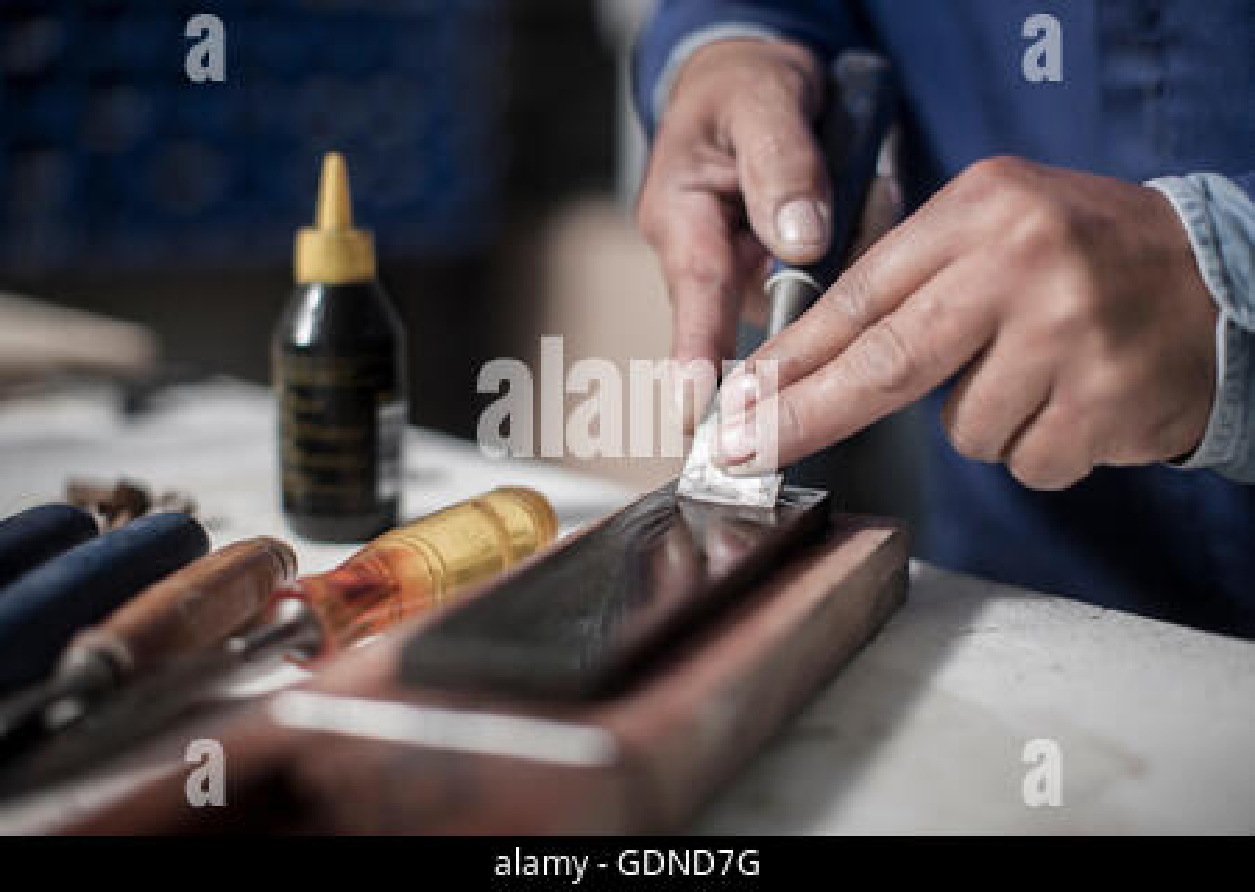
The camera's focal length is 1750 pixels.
how far is the yellow bottle cap at <333, 235> from the wooden stone holder at <522, 793> in real life
Answer in mm. No need to be exact. Tell me briefly. They're about 251 mm apart.
From end to end, how long is the yellow bottle cap (mm)? No need to be exact. Tell me briefly. I'd say 44 mm.
In terms of distance to the camera, which is greater: the wooden stone holder or the yellow bottle cap? Tell me briefly. I think the yellow bottle cap.
